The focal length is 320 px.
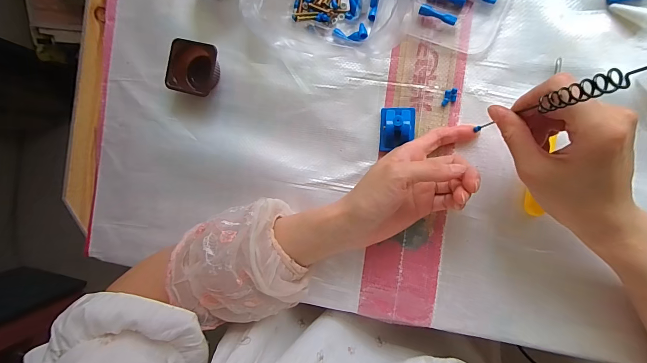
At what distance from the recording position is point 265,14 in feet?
1.114

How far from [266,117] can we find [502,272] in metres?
0.288

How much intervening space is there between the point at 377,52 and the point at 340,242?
0.617 feet

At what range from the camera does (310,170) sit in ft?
1.130

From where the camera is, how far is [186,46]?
0.347 meters

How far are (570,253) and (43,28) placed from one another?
1.341m

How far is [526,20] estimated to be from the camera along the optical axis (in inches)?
12.21

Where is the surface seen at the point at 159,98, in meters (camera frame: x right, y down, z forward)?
(-0.191, -0.097, 0.375)

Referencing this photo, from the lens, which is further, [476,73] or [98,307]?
[476,73]

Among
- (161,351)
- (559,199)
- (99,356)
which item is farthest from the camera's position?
(161,351)

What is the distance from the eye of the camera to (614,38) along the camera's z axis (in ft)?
0.979

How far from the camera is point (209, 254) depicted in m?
0.278

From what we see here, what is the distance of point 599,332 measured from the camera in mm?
299

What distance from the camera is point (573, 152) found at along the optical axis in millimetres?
218

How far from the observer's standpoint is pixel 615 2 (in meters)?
0.296

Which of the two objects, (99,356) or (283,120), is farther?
(283,120)

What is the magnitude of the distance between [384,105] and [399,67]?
41mm

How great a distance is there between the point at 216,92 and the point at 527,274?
0.375 metres

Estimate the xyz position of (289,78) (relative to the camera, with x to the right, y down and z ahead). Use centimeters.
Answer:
(-3.7, -11.2, 34.9)

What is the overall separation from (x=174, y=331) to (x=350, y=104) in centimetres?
27.3

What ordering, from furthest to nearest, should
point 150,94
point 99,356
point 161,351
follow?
point 150,94, point 161,351, point 99,356

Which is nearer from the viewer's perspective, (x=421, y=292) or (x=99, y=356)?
(x=99, y=356)

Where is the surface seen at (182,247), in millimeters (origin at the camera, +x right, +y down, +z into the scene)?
(-130, 61, 297)
